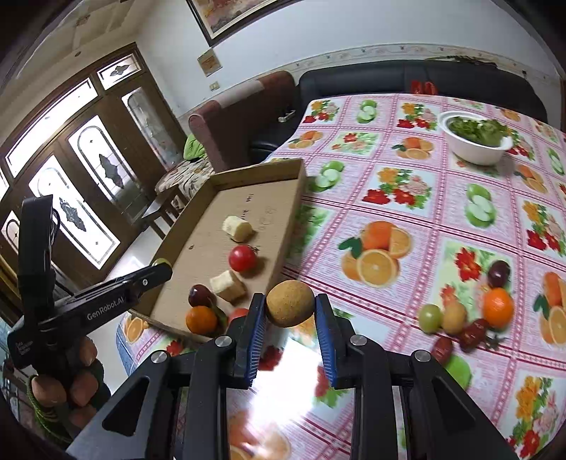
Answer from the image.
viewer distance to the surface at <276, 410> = 14.7 cm
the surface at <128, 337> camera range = 24.9 cm
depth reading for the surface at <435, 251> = 19.7 cm
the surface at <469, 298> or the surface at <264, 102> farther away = the surface at <264, 102>
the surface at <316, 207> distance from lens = 30.8 cm
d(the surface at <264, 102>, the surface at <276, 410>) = 168.5 cm
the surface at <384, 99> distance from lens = 40.4 cm
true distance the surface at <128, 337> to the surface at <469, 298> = 44.6 cm
